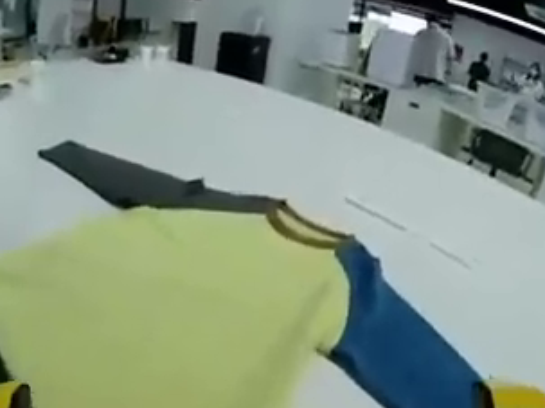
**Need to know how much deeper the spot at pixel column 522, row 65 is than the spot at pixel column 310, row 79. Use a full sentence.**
The difference in camera distance, the spot at pixel column 522, row 65 minus the spot at pixel column 310, row 79, is 1.88 metres.

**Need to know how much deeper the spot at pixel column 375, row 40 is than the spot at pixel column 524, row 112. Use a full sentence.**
The difference in camera distance, the spot at pixel column 375, row 40 minus the spot at pixel column 524, row 112, is 0.46 metres.

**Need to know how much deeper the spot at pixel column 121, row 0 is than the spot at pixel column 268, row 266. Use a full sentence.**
The difference in camera distance, the spot at pixel column 121, row 0 minus the spot at pixel column 268, row 266, is 5.29 metres.

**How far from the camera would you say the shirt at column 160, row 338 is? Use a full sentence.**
The shirt at column 160, row 338 appears at a camera distance of 0.32 metres.

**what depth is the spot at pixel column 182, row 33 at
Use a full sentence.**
The camera is separated from the spot at pixel column 182, row 33 by 3.72 metres.

